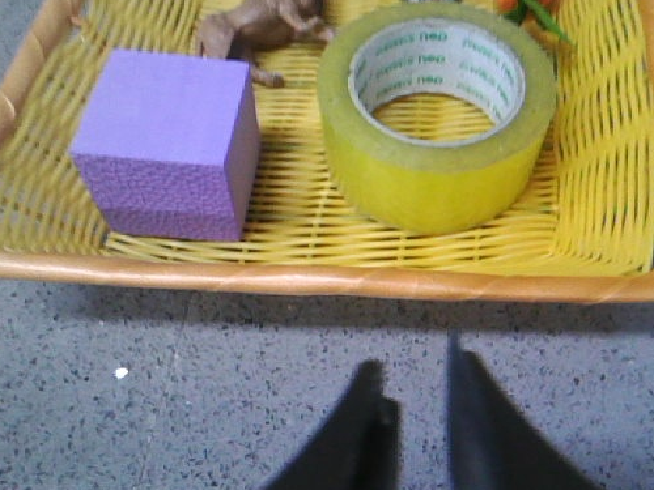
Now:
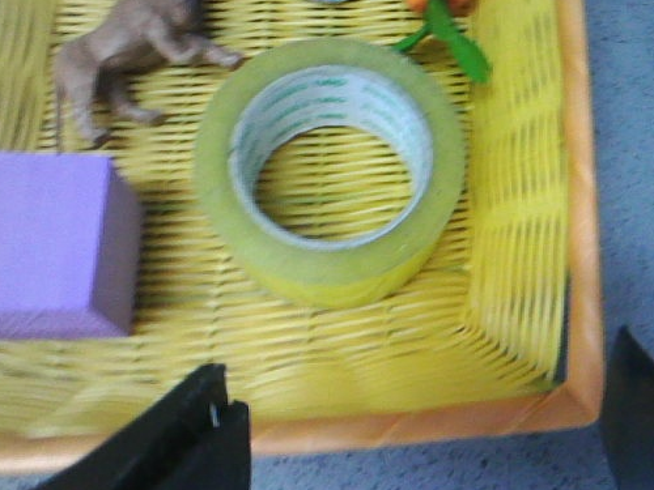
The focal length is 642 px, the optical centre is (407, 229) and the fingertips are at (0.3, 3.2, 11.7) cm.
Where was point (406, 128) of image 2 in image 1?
[500, 74]
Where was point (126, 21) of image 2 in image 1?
out of view
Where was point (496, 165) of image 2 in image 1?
[582, 119]
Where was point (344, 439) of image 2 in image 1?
[448, 284]
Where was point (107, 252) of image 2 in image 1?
[239, 138]
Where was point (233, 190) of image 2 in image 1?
[350, 98]
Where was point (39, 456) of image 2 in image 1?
[170, 272]
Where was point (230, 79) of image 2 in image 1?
[350, 25]
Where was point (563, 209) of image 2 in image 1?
[651, 130]
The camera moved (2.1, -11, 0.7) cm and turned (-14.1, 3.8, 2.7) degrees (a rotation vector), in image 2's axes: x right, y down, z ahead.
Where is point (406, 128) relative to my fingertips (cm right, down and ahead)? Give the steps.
In image 1: (500, 74)
Lens distortion: small
Corrected for the turn = (500, 74) rotated by (14.1, -3.8, -2.7) degrees = (452, -109)
Shift in y = -109 - 128 = -237 px
Pixels from centre = -109 - 229 = -338 px
Depth = (focal length * move down - pixels from centre * move ahead) / shift = (642 * (-11) - (-338) * 0.7) / (-237) = (-7062 - (-236.6)) / (-237) = -6825.4 / (-237) = 28.8 cm
Right of the camera = (x - centre x) * depth / focal length = (406 - 407) * 28.8 / 642 = 0.0 cm
Down from the camera = (y - centre y) * depth / focal length = (128 - 229) * 28.8 / 642 = -4.5 cm
Offset = (right, down, depth) - fingertips = (0.0, -4.5, 28.8) - (0.3, 3.2, 11.7) = (-0.3, -7.7, 17.1) cm
Between the fingers? no
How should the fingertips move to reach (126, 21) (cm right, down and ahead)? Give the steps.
In image 1: out of view, so can't triangulate
Depth by eye ≈ 30.8 cm
Right of the camera = (x - centre x) * depth / focal length = (126 - 407) * 30.8 / 642 = -13.5 cm
Down from the camera = (y - centre y) * depth / focal length = (21 - 229) * 30.8 / 642 = -10.0 cm
Offset = (right, down, depth) - fingertips = (-13.5, -10.0, 30.8) - (0.3, 3.2, 11.7) = (-13.8, -13.2, 19.1) cm
Between the fingers? no
